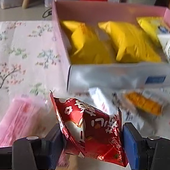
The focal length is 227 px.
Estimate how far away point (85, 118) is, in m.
0.133
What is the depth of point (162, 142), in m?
0.095
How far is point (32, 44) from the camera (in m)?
0.365
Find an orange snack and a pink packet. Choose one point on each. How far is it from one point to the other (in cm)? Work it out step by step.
Orange snack: at (142, 103), depth: about 26.1 cm
Pink packet: at (19, 121), depth: about 22.2 cm
Offset across the image: about 13.5 cm
Depth offset = 26.1 - 22.2 = 3.9 cm
Distance = sqrt(offset across the image^2 + depth offset^2) = sqrt(13.5^2 + 3.9^2) = 14.1 cm
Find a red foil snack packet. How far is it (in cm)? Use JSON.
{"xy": [92, 131], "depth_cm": 13.3}
